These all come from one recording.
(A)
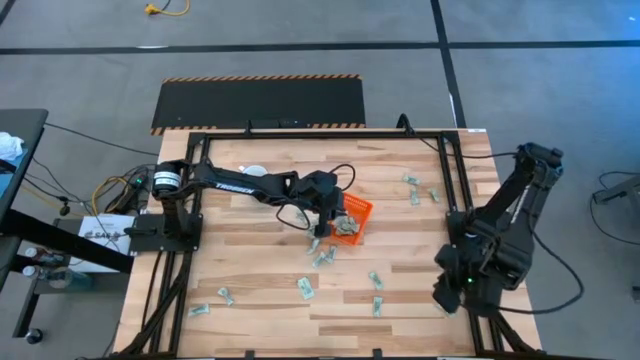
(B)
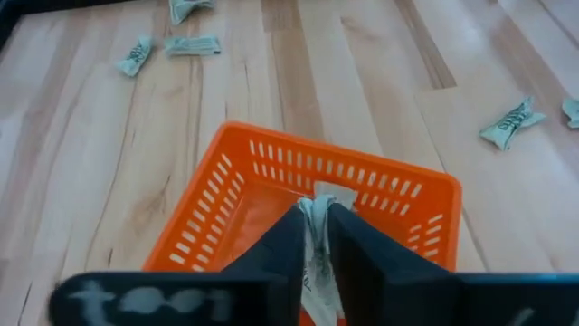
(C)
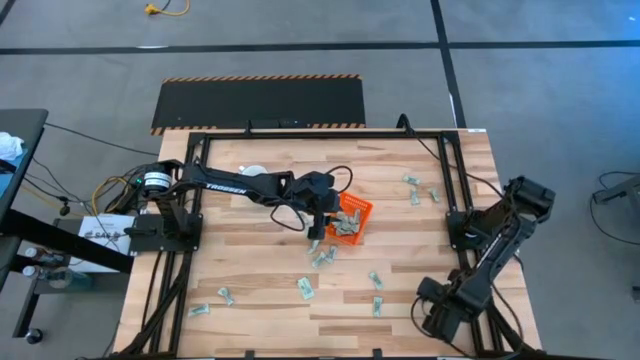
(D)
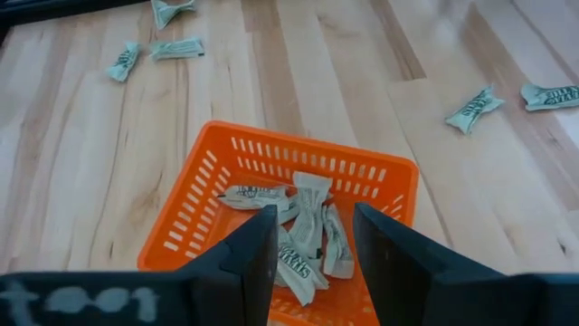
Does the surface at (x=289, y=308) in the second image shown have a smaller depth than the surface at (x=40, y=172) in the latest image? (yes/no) yes
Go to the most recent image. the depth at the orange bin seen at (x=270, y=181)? approx. 25.1 cm
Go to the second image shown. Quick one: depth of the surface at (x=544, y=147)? approx. 23.6 cm
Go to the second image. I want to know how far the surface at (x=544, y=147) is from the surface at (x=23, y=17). approx. 59.7 cm
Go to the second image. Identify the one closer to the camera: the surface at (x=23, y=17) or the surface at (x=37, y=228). the surface at (x=37, y=228)
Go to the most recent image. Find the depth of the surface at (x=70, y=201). approx. 26.2 cm
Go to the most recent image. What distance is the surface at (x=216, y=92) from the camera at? approx. 30.7 cm
